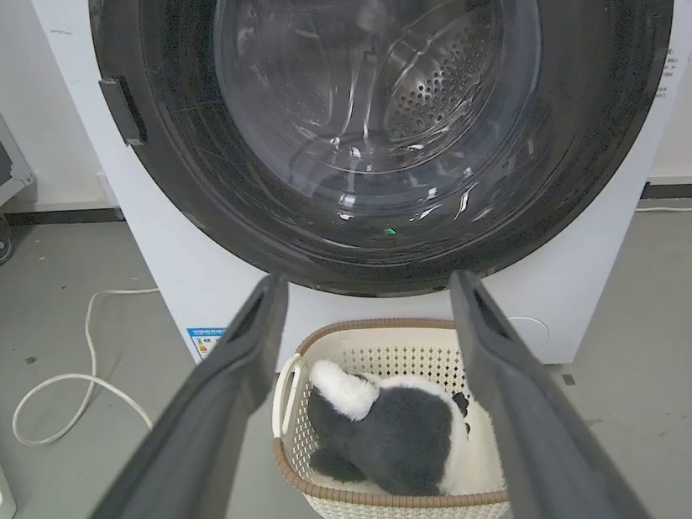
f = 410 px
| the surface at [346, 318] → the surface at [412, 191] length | 21 cm |
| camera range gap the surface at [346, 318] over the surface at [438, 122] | 14 cm |
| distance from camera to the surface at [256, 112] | 44 cm |
